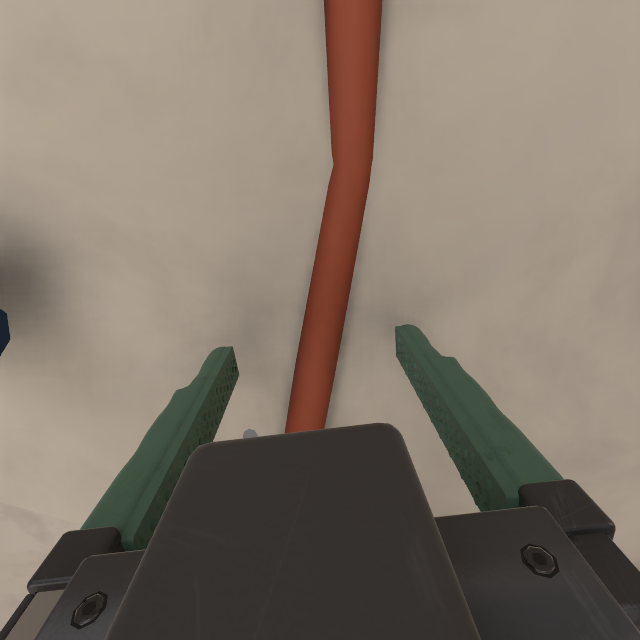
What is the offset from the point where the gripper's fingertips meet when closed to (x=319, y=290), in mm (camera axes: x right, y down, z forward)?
(2, -31, 3)

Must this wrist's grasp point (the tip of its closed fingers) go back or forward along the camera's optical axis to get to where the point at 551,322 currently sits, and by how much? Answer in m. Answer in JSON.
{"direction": "forward", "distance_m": 0.020}

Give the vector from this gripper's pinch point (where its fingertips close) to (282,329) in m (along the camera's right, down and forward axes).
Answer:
(-0.019, -0.010, 0.017)

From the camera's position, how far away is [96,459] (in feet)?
0.69

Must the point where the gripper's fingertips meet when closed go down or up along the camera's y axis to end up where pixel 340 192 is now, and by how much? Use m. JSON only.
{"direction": "up", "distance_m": 0.076}

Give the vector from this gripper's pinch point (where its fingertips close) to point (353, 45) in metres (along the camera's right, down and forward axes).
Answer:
(0.016, -0.126, -0.035)

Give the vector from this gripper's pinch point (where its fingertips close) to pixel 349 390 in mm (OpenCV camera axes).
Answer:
(20, 27, 31)

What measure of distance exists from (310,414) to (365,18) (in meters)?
0.18

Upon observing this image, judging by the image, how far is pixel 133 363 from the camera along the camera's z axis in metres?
0.19

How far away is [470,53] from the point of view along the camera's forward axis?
0.468 ft

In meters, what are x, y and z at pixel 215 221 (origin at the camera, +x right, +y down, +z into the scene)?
(-0.052, -0.049, 0.164)

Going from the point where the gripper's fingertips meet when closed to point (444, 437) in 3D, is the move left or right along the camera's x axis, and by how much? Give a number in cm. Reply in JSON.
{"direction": "right", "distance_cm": 4.2}

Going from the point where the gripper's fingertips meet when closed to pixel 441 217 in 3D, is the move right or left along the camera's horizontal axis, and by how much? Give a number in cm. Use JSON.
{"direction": "right", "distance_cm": 6.3}

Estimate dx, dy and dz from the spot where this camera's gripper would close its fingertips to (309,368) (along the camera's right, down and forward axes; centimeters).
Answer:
(-0.3, 1.1, 1.3)

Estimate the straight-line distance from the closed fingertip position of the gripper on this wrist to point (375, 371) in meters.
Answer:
0.05

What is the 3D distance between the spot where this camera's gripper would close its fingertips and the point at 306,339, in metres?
0.01

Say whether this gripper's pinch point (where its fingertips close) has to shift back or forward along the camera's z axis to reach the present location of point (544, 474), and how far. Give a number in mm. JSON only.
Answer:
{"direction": "back", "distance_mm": 94}

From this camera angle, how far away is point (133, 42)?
138 millimetres
